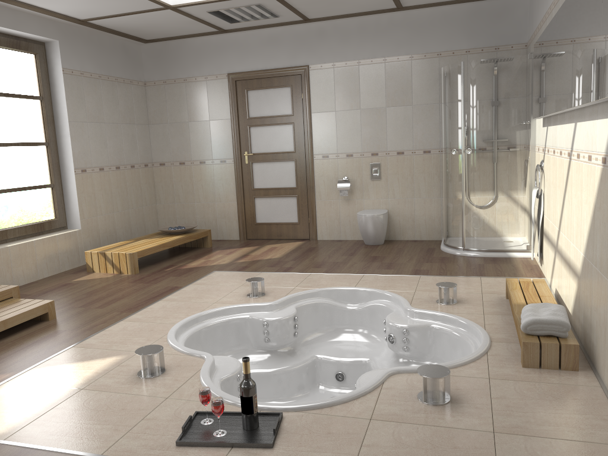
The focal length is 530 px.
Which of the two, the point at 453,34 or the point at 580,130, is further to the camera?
the point at 453,34

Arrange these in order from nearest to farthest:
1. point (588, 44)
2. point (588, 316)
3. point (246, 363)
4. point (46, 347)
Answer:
1. point (246, 363)
2. point (588, 44)
3. point (588, 316)
4. point (46, 347)

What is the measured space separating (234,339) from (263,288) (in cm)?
54

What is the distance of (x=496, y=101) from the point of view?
16.3 feet

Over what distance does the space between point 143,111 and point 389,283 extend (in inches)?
170

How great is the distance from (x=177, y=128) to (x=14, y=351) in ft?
13.9

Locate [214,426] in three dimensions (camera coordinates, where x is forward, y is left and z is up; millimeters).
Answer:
(2262, 384, -851)

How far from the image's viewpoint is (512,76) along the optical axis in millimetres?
4900

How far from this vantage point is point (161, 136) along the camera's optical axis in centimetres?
706

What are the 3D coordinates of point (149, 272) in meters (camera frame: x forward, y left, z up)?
(5.31, 1.56, -0.45)

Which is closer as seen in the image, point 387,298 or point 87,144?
point 387,298

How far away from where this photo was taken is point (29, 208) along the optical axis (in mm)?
5399

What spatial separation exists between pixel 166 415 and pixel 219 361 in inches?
28.2

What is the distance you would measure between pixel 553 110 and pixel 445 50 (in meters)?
2.78

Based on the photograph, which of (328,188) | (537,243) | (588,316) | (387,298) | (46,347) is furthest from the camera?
(328,188)

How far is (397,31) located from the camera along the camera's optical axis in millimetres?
5959

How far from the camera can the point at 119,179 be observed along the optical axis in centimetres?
648

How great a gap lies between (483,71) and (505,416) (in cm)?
365

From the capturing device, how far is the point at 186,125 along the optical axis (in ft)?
22.7

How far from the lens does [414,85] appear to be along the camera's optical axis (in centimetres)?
600

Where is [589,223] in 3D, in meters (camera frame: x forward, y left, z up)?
(2.74, -1.49, 0.02)

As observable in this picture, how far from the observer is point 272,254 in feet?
19.3

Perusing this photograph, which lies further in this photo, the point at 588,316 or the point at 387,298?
the point at 387,298
